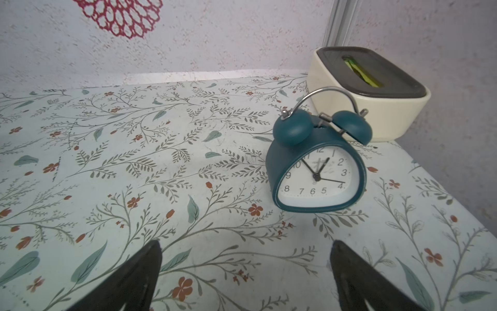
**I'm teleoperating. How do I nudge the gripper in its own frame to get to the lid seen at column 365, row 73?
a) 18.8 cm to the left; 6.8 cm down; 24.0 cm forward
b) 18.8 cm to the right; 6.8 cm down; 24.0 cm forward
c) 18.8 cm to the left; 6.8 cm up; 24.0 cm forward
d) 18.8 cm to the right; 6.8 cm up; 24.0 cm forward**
d

